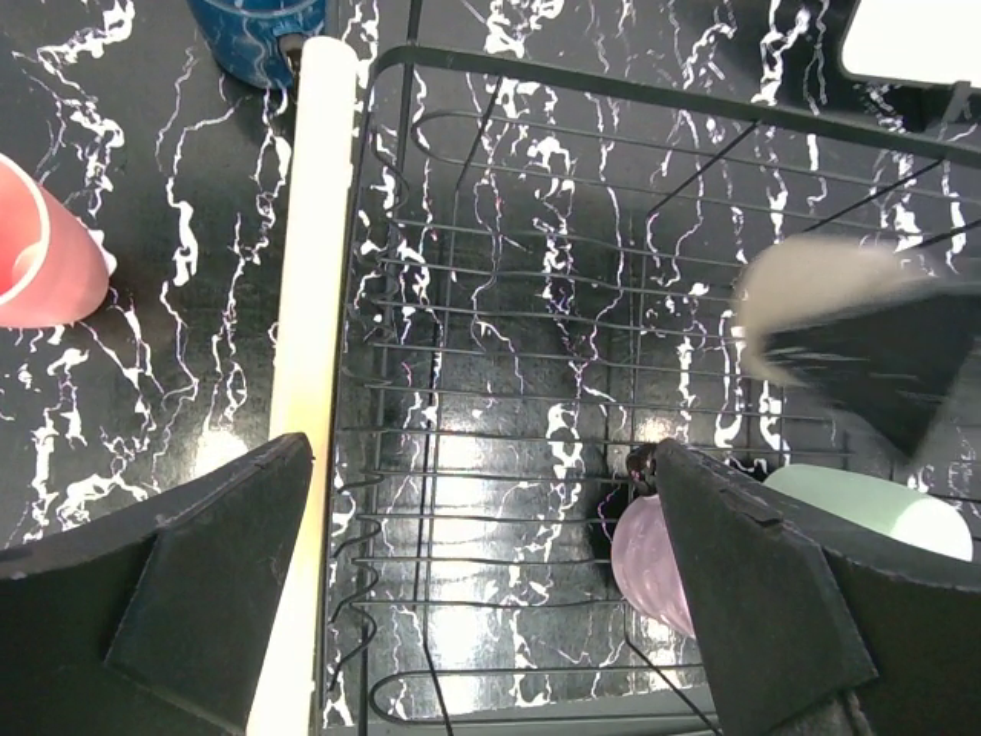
Q1. If the dark blue cup at (255, 28) and the pink cup at (45, 244) swapped places, would the dark blue cup at (255, 28) end up farther left in the picture?
A1. Yes.

Q2. With pixel x growing to the right, is the x of the dark blue cup at (255, 28) minus the x of the pink cup at (45, 244) positive or negative?
A2. Positive.

